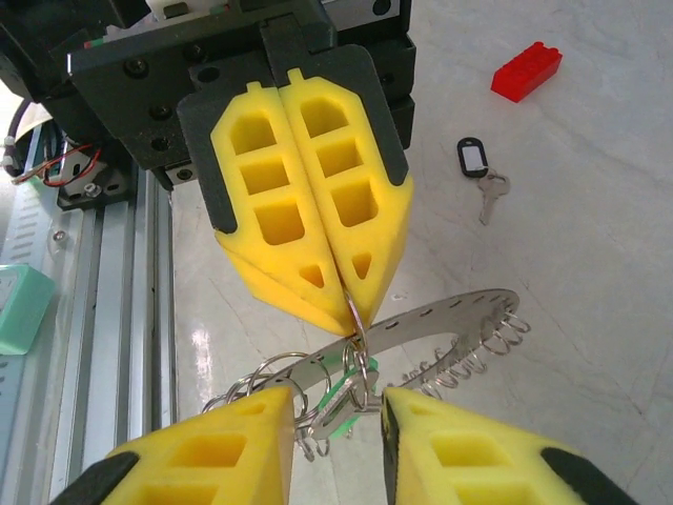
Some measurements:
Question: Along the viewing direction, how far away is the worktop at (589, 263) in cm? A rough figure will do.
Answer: Around 30 centimetres.

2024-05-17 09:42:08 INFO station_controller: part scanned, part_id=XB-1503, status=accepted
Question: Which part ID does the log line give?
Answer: XB-1503

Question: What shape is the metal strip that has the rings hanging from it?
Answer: It is a curved, hook-like band with a rounded end.

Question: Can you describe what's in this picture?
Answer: Yellow gripper fingers on a robot hold up a curved metal strip hung with many small rings above a pale surface, where a key with a tag and a toy brick are lying.

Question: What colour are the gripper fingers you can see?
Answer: They are yellow.

